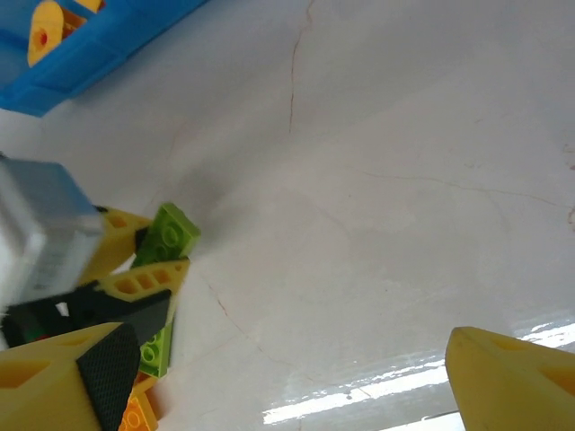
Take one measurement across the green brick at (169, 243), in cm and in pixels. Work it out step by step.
Actual size ~ 3.1 cm
Endpoints: (147, 232), (189, 253)
Size in pixels = sqrt((189 - 147)**2 + (253 - 232)**2) = 47 px
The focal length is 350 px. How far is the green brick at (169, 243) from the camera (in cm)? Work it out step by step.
Depth = focal length * actual size / size in pixels = 350 * 3.1 / 47 = 23.1 cm
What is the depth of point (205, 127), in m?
0.281
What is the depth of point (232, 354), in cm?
27.8
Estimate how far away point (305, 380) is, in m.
0.256
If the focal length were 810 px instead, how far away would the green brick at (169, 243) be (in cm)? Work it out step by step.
Depth = focal length * actual size / size in pixels = 810 * 3.1 / 47 = 53.4 cm
